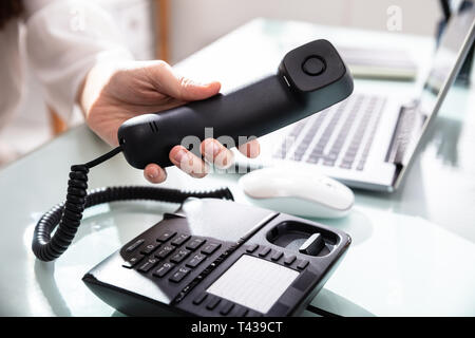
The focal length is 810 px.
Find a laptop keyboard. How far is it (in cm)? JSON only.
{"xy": [336, 134], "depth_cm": 85.8}
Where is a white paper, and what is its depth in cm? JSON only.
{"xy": [253, 283], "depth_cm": 57.4}
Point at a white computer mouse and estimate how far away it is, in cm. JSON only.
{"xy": [298, 192], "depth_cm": 70.9}
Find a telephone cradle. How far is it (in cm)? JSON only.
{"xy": [221, 263], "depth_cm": 59.7}
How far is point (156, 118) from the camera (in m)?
0.647
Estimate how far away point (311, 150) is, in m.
0.820
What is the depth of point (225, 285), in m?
0.573
